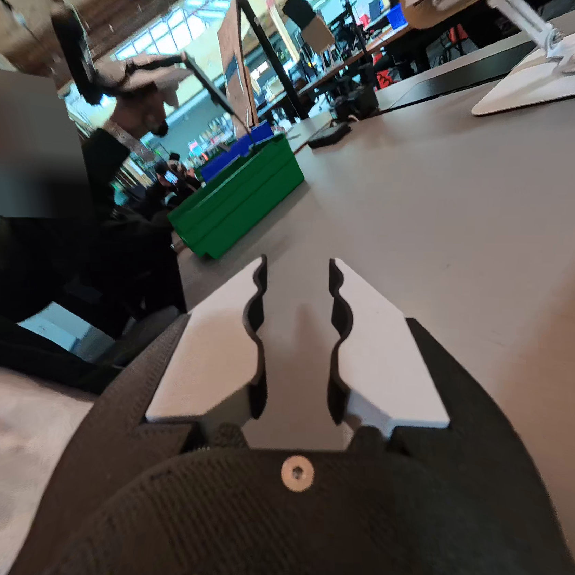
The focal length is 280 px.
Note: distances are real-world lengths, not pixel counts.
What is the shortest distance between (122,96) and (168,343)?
547mm

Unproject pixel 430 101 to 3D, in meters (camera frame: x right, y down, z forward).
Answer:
(0.266, -0.343, 0.488)

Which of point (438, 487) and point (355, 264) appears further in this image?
point (355, 264)

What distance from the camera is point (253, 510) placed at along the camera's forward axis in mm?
46

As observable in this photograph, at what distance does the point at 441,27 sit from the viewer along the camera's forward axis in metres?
1.563

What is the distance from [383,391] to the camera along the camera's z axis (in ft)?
0.223

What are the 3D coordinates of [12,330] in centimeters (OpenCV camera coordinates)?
(-29.7, 4.6, 31.6)

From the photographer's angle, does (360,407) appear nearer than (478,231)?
Yes

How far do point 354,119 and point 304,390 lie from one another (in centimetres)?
73.3

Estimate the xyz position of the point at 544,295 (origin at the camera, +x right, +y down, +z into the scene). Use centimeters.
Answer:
(15.5, 0.4, 15.8)

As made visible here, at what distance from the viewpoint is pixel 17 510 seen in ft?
0.749

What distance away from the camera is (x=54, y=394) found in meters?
0.316

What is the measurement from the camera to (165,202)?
117.6 centimetres

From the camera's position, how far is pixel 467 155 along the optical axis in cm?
30.1

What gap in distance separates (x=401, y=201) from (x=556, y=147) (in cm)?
13.7

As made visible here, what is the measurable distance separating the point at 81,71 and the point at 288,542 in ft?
2.061

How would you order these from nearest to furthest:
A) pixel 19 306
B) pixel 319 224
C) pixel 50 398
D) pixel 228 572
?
pixel 228 572, pixel 50 398, pixel 319 224, pixel 19 306

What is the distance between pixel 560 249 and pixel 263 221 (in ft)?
1.529

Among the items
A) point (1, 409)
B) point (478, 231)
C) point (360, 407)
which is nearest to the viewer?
point (360, 407)

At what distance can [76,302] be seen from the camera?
3.174ft

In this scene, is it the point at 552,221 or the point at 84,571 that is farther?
the point at 552,221

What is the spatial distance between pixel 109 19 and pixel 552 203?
6969 mm

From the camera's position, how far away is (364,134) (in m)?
0.581
